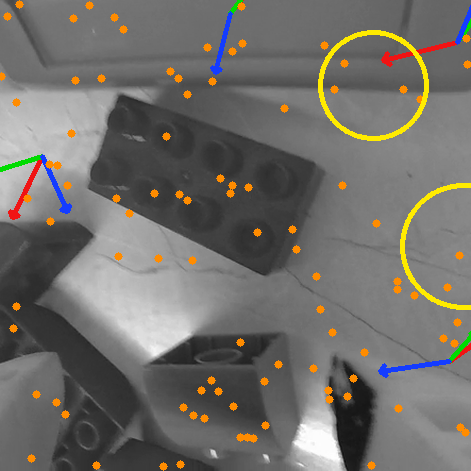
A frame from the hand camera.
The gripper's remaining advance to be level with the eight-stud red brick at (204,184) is 4 centimeters.
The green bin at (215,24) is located 8 centimeters from the end effector's fingertips.
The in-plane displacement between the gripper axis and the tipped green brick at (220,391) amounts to 1 centimeter to the right and 1 centimeter down.
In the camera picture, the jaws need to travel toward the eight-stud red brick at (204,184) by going up.
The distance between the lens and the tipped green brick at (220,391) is 10 centimeters.
